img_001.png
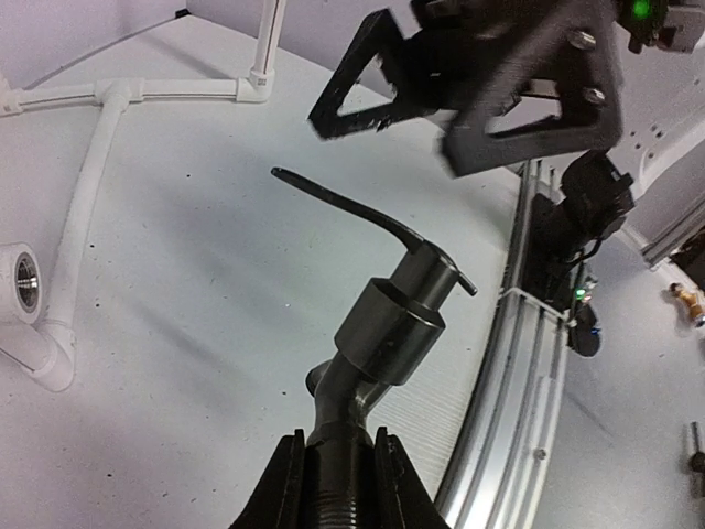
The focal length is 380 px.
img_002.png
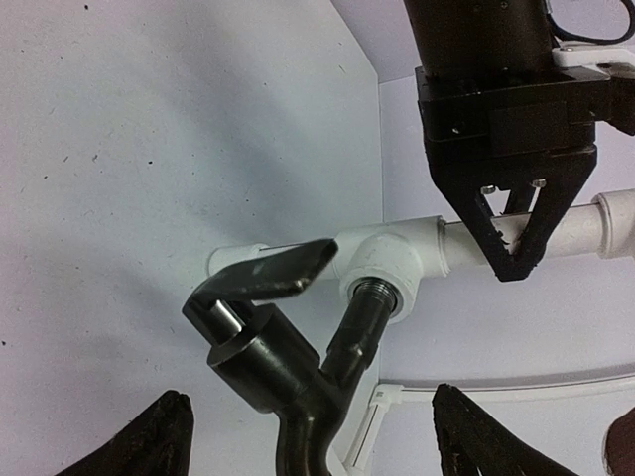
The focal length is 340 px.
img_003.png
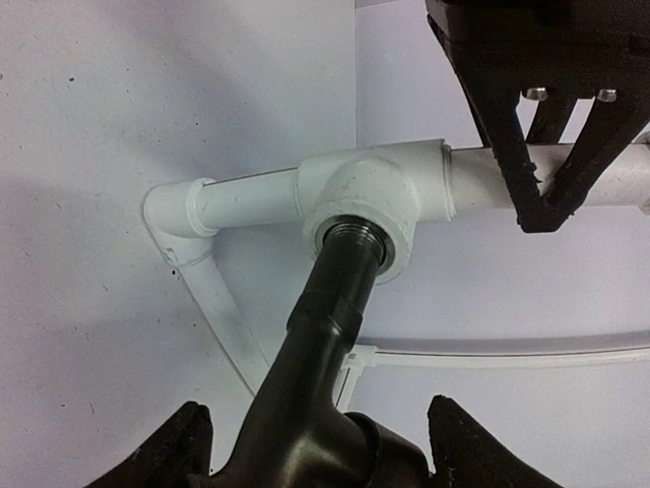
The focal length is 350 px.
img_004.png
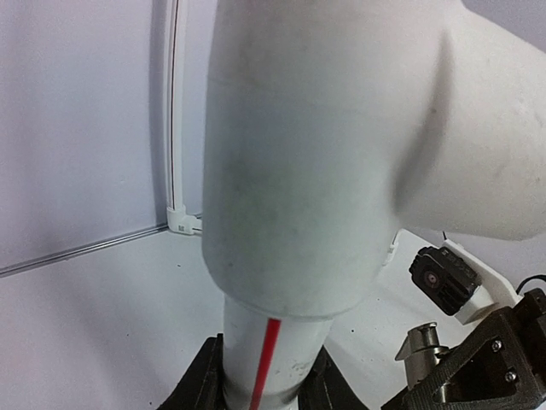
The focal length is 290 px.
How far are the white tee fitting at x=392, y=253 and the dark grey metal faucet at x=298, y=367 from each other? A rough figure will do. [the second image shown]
about 8 centimetres

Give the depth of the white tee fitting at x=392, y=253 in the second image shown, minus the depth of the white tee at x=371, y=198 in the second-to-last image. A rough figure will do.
5 centimetres

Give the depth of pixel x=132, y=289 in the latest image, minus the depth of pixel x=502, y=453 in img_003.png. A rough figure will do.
30 centimetres

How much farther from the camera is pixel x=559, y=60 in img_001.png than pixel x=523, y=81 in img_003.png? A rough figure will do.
4 centimetres

